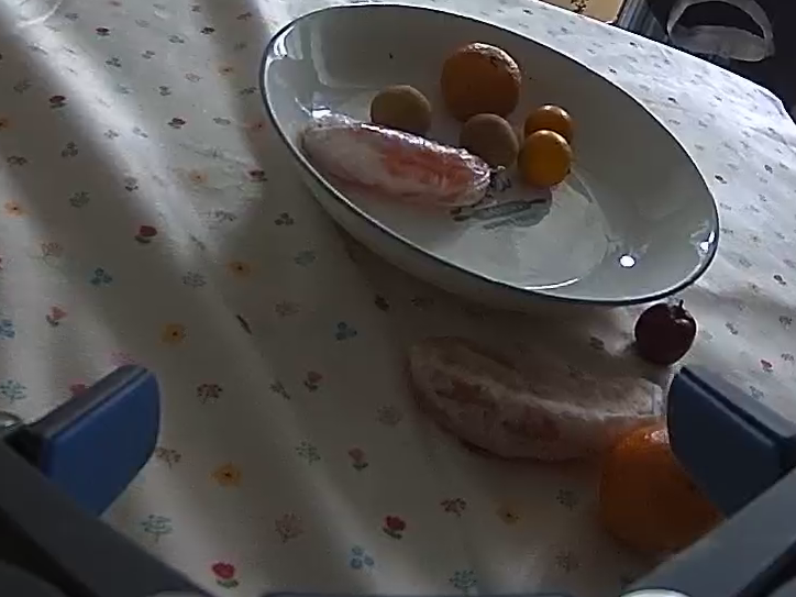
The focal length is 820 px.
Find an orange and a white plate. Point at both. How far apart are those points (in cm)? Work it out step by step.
Orange: pixel (479, 78), depth ≈ 38.6 cm
White plate: pixel (626, 232), depth ≈ 35.5 cm
Difference in the image plane ≈ 9.5 cm
Depth difference = 38.6 − 35.5 = 3.1 cm
Total distance = √(difference in the image plane² + depth difference²) = √(9.5² + 3.1²) = 10.0 cm
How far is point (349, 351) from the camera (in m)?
0.262
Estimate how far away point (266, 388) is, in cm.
23.3
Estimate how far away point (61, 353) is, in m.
0.224
